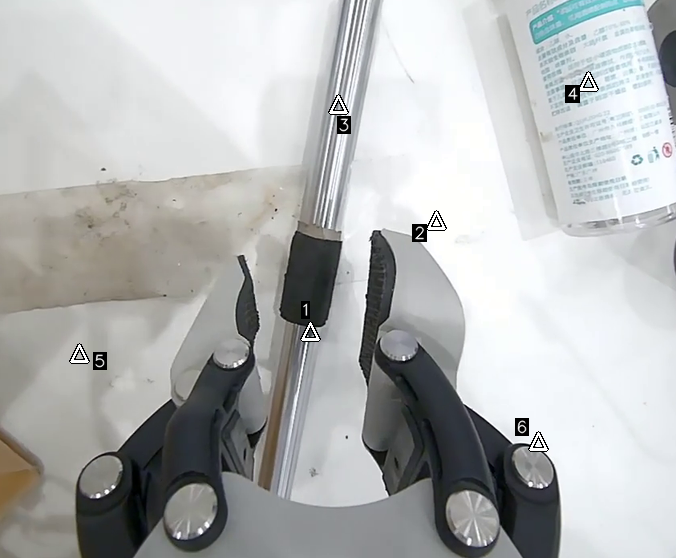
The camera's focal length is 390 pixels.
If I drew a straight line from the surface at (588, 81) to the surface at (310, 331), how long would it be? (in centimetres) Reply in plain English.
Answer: Best guess: 12.9 cm.
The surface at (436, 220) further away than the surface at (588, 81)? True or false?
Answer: True
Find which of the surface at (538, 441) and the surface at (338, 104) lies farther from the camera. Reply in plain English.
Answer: Looks like the surface at (538, 441).
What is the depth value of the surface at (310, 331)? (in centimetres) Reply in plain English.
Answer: 15.3 cm, roughly.
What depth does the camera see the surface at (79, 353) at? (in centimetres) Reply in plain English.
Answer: The depth is 15.9 cm.
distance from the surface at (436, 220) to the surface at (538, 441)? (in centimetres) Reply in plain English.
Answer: 10.9 cm
